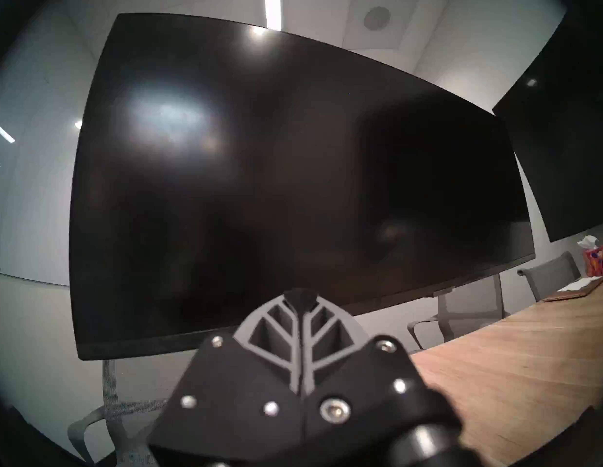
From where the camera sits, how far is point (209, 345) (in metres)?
0.07

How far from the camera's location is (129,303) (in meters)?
0.17

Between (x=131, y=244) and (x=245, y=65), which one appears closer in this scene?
(x=131, y=244)

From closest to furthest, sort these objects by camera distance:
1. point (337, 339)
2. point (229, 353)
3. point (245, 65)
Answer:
point (229, 353) < point (337, 339) < point (245, 65)

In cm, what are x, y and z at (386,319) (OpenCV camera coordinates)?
(88.1, 88.8, 237.6)

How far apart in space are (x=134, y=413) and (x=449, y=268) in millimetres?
1074

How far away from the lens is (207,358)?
6.9 centimetres

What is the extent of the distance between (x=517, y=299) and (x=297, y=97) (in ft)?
6.32

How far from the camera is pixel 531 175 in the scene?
1168 mm

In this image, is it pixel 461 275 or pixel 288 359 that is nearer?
pixel 288 359

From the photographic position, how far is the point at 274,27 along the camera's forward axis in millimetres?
1621

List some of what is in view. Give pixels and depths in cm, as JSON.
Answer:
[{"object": "monitor", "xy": [278, 181], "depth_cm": 23.8}]

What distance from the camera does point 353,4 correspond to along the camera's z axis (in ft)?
5.14

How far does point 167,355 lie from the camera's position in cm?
80.7

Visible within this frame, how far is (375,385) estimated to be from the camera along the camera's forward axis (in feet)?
0.19

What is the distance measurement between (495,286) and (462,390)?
1110 mm

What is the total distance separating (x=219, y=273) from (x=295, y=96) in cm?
21.3

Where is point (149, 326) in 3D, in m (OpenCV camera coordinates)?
(-0.122, 0.075, 0.174)
